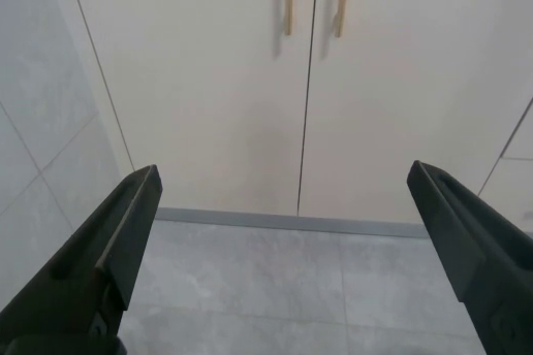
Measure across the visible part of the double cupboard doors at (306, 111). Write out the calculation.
Physical size ~ 79.8 cm
Edge pixels: (116, 111), (523, 111)
Size in pixels = 523 - 116 = 407 px
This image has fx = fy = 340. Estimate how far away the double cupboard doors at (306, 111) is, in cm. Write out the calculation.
Distance from the camera = focal length * physical size / size in pixels = 340 * 79.8 / 407 = 66.7 cm
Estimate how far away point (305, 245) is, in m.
0.955
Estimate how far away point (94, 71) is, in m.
0.653
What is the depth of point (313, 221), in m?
0.970
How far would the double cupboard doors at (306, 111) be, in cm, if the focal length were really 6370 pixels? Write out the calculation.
Distance from the camera = focal length * physical size / size in pixels = 6370 * 79.8 / 407 = 1249.0 cm
